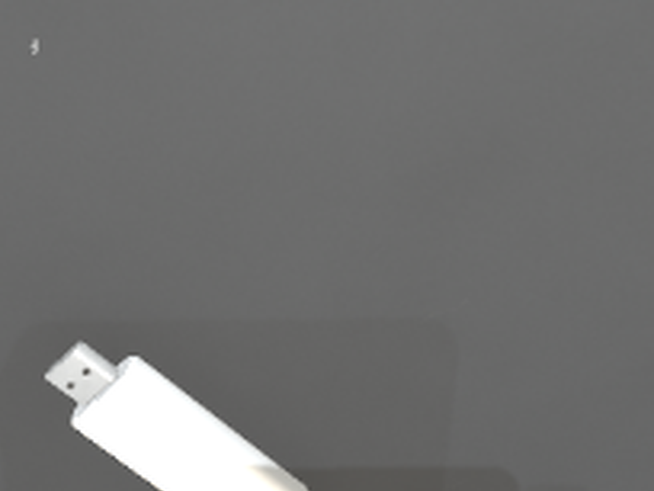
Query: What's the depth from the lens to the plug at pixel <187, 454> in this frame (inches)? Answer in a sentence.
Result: The plug at pixel <187, 454> is at a depth of 5.4 in.
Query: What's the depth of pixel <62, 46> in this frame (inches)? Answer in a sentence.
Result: Pixel <62, 46> is at a depth of 4.5 in.
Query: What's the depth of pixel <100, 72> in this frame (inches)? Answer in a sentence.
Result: Pixel <100, 72> is at a depth of 4.6 in.
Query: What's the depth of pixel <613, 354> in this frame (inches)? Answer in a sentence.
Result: Pixel <613, 354> is at a depth of 5.2 in.
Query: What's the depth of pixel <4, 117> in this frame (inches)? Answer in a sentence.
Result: Pixel <4, 117> is at a depth of 4.7 in.
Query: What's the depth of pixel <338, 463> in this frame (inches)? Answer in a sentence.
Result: Pixel <338, 463> is at a depth of 5.7 in.
